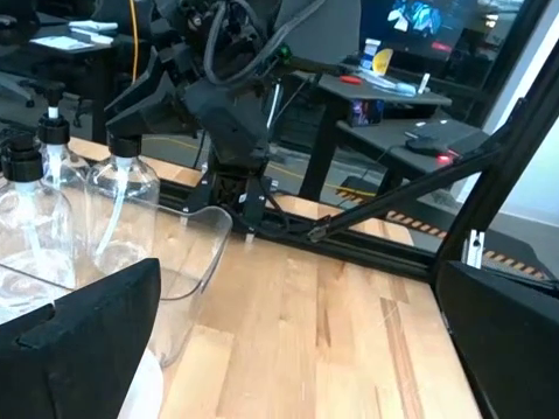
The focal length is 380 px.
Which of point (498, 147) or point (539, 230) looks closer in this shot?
point (498, 147)

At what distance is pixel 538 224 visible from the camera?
10.157ft

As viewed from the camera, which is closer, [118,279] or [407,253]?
[118,279]

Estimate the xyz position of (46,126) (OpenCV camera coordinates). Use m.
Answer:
(-0.236, -0.084, 0.366)

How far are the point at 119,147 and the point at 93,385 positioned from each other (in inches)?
12.31

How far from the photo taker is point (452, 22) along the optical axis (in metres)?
1.317

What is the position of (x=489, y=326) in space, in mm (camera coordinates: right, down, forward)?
(45, 25, 83)

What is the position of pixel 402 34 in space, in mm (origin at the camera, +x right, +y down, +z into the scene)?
(382, -550, 1211)

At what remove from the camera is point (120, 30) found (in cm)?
213.4

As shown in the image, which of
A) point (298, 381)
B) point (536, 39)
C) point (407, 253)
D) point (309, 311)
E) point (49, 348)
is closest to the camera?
point (49, 348)

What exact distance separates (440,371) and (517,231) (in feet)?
9.469

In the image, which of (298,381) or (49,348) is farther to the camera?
(298,381)

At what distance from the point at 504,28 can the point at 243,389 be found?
3.387 m

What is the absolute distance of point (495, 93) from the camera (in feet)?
10.164

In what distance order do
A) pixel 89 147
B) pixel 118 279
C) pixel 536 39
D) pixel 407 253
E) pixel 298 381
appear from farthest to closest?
1. pixel 536 39
2. pixel 89 147
3. pixel 407 253
4. pixel 298 381
5. pixel 118 279

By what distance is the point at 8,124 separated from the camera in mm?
2483

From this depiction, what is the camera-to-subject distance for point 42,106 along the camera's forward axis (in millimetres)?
2830

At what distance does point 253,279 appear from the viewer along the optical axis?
51.7 centimetres

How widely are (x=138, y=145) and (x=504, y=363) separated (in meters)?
0.344

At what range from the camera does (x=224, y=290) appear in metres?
0.483

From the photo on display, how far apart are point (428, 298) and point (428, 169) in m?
0.418

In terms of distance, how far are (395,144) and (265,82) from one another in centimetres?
77.8

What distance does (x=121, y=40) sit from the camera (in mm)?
1969
